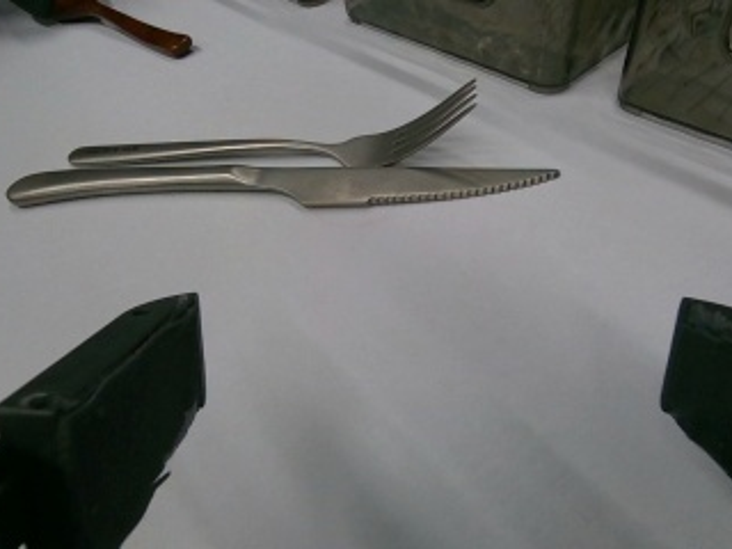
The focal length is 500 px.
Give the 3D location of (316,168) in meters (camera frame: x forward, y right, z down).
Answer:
(0.201, -0.020, -0.043)

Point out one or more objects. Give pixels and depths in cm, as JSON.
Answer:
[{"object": "brushed-steel fork", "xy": [275, 149], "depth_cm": 21.5}, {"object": "serrated knife", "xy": [287, 184], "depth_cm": 19.8}]

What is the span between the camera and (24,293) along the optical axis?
0.610ft

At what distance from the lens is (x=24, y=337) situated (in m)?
0.172

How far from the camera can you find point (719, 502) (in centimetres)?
10.8

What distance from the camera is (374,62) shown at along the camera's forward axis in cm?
25.7

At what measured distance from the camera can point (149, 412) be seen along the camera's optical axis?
2.84 inches

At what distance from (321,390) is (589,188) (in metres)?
0.118

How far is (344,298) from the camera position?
16.2 cm

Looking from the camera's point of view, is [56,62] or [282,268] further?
[56,62]

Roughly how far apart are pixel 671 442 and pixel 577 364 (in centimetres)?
2.8

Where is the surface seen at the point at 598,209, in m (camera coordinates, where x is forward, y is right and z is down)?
(0.169, 0.081, -0.023)

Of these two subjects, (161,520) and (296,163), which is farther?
(296,163)

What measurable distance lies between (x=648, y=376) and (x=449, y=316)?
0.056m

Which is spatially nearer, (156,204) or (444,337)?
(444,337)

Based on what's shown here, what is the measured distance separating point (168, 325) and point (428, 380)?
81 millimetres

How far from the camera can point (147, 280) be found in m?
0.181

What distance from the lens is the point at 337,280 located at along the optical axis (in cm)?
16.7
